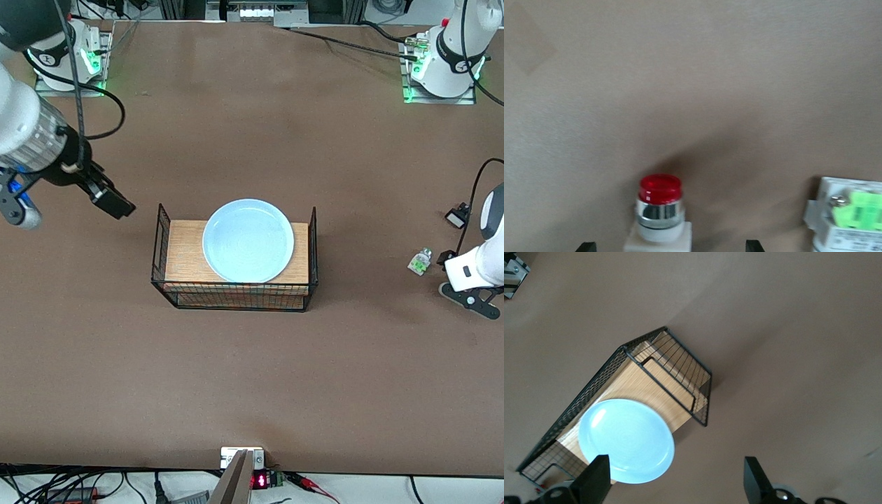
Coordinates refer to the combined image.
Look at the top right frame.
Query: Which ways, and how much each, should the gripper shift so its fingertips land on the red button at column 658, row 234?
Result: You'd move 0.7 cm to the left, 1.7 cm up and 1.9 cm back.
